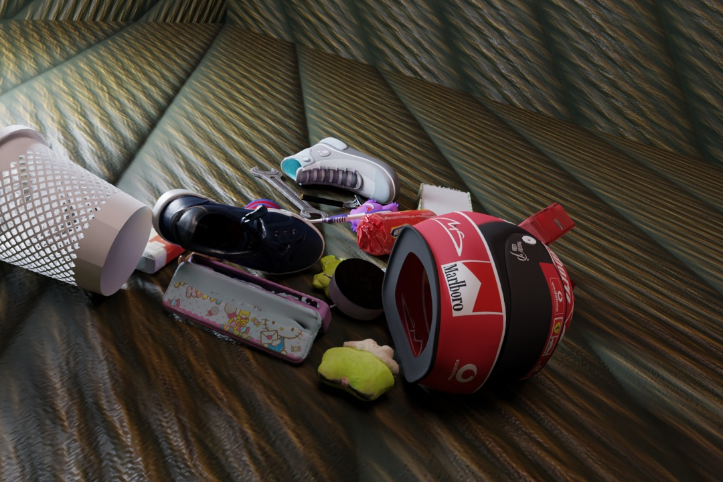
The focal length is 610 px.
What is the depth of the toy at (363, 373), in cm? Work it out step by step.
Edges: (323, 354), (394, 383)
Actual size ≈ 9.5 cm
Size in the image = √((394 - 323)² + (383 - 354)²) = 77 px
Distance = focal length · actual size / size in the image = 610 · 9.5 / 77 = 75.3 cm
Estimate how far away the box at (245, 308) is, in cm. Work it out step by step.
Edges: (176, 267), (326, 329)
Actual size ≈ 21.9 cm
Size in the image = √((326 - 176)² + (329 - 267)²) = 162 px
Distance = focal length · actual size / size in the image = 610 · 21.9 / 162 = 82.5 cm
